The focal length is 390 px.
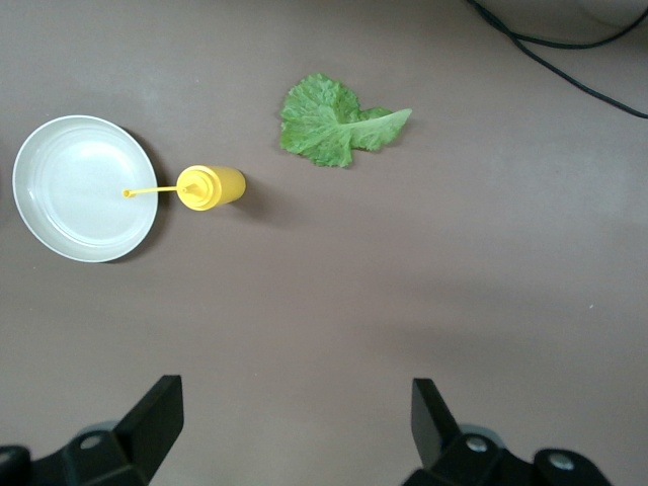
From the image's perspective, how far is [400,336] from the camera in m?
0.587

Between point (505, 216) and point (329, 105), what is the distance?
0.291 meters

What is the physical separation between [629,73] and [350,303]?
48.9 centimetres

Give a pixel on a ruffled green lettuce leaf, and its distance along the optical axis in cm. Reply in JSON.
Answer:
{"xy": [334, 120], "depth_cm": 51.5}

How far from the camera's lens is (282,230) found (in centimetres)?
56.2

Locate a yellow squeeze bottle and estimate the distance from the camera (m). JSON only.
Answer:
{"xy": [210, 187], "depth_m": 0.407}

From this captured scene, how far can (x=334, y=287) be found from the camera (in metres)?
0.575

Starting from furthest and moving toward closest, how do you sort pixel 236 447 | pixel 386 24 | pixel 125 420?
pixel 236 447, pixel 386 24, pixel 125 420

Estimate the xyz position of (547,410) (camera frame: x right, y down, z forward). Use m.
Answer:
(0.343, 0.258, 0.603)

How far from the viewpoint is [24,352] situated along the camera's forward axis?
600 millimetres

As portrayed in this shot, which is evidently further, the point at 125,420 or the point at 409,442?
the point at 409,442

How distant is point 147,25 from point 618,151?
663 mm

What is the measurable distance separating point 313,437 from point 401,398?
15.4 centimetres

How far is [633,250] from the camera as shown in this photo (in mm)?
560

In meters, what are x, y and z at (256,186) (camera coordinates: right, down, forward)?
(-0.098, -0.081, 0.552)

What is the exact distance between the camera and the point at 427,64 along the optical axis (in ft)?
1.713

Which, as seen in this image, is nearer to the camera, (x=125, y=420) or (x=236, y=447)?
(x=125, y=420)

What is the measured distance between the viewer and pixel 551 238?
559mm

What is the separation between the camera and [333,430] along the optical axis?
615 mm

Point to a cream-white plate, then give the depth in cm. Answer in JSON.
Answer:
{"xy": [82, 187], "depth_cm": 54.8}
